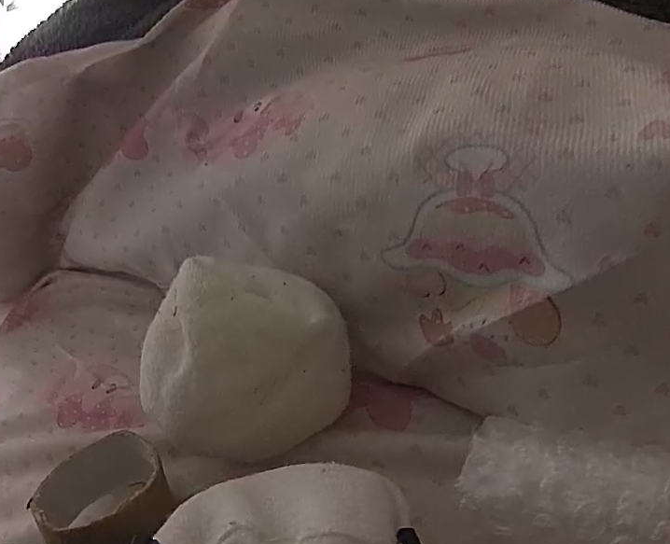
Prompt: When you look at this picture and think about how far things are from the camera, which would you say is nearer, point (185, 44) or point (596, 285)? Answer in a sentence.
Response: The closer one is point (596, 285).

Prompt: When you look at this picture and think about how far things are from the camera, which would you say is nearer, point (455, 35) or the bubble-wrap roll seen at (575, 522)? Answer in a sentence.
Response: The closer one is the bubble-wrap roll seen at (575, 522).

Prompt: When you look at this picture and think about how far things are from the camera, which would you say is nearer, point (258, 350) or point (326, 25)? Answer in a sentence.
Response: The closer one is point (258, 350).

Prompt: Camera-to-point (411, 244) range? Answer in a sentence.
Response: It's roughly 16.7 cm from the lens.

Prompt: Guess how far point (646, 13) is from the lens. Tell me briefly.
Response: About 18.9 cm.

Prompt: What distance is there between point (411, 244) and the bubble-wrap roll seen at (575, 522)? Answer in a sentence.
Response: The distance is about 8.8 cm.

